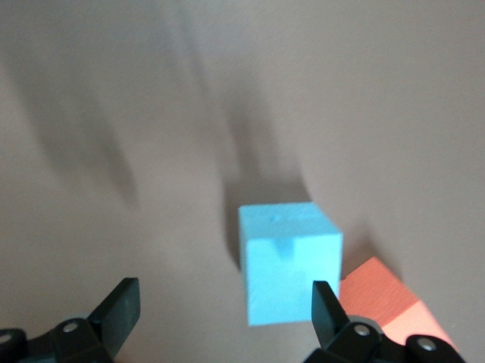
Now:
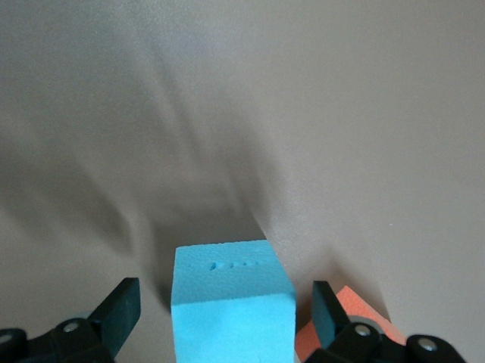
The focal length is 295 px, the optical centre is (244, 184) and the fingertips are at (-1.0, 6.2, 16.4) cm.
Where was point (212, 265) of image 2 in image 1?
[271, 218]
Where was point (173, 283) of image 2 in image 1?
[241, 231]
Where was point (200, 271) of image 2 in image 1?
[262, 222]
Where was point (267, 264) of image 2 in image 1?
[315, 217]
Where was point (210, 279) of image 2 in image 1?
[270, 226]
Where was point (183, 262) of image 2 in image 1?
[247, 216]
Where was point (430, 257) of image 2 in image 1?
[449, 246]
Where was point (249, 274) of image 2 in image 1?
[301, 223]
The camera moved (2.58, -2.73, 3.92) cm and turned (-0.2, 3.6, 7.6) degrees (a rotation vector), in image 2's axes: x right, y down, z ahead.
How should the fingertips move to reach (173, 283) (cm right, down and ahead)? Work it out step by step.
Match in image 1: (241, 231)
Lens distortion: small
Without the rotation = (241, 231) rotated by (0.2, -3.6, -7.6) degrees = (229, 231)
Disparity in x = 229 - 173 = 56 px
Pixels from centre = 229 - 244 = -15 px
Depth = (focal length * move right - pixels from centre * move ahead) / disparity = (295 * 2.58 - (-15) * 3.92) / 56 = (761.1 - (-58.8)) / 56 = 819.9 / 56 = 14.6 cm
Right of the camera = (x - centre x) * depth / focal length = (173 - 244) * 14.6 / 295 = -3.5 cm
Down from the camera = (y - centre y) * depth / focal length = (283 - 184) * 14.6 / 295 = 4.9 cm
Offset = (right, down, depth) - fingertips = (-3.5, 4.9, 14.6) - (-1.0, 6.2, 16.4) = (-2.5, -1.3, -1.8) cm
Between the fingers? maybe
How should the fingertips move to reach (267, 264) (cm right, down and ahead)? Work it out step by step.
Match in image 1: (315, 217)
Lens distortion: small
Without the rotation = (315, 217) rotated by (0.2, -3.6, -7.6) degrees = (299, 207)
Disparity in y = 207 - 264 = -57 px
Pixels from centre = 207 - 184 = 23 px
Depth = (focal length * move down - pixels from centre * move ahead) / disparity = (295 * (-2.73) - 23 * 3.92) / (-57) = (-805.35 - 90.16) / (-57) = -895.51 / (-57) = 15.7 cm
Right of the camera = (x - centre x) * depth / focal length = (267 - 244) * 15.7 / 295 = 1.2 cm
Down from the camera = (y - centre y) * depth / focal length = (264 - 184) * 15.7 / 295 = 4.3 cm
Offset = (right, down, depth) - fingertips = (1.2, 4.3, 15.7) - (-1.0, 6.2, 16.4) = (2.2, -1.9, -0.7) cm
Between the fingers? no
